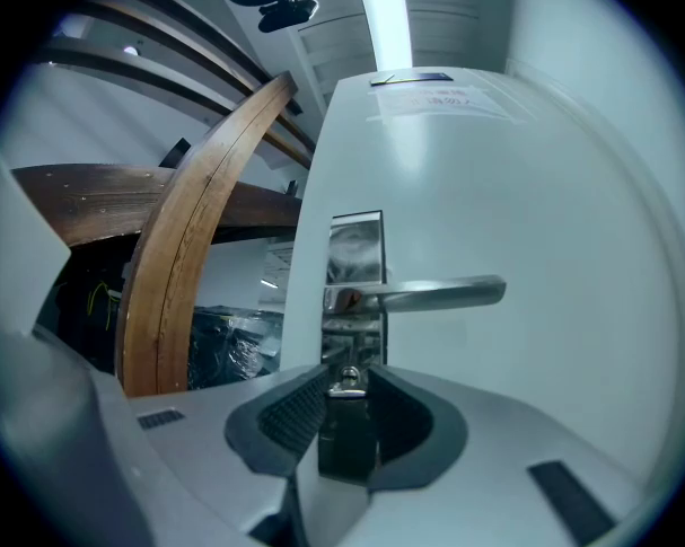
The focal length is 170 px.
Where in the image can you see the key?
[348, 423]

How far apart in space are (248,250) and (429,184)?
289.5cm

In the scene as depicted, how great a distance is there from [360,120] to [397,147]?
0.16 meters

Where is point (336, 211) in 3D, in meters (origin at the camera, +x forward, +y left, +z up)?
(0.233, 0.008, 0.087)

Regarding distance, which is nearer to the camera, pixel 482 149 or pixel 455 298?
pixel 455 298

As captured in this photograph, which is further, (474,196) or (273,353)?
(273,353)

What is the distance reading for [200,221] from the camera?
0.34 m

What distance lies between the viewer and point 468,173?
188 millimetres

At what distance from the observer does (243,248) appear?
250.4 centimetres

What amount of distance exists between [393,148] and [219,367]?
2.958ft

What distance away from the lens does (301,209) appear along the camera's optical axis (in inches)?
10.14

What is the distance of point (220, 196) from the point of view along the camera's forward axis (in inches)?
15.62

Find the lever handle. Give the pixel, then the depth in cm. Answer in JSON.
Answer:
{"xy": [438, 293], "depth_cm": 10.7}

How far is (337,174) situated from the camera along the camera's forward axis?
26.0 centimetres

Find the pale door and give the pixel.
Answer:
(528, 193)

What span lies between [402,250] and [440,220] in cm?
6.2

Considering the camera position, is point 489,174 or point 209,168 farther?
point 209,168

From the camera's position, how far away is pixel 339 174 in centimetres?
25.9

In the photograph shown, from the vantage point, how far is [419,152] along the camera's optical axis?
22.6 cm

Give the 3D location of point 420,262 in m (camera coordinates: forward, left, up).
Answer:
(0.173, -0.083, 0.012)

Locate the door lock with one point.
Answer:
(353,290)
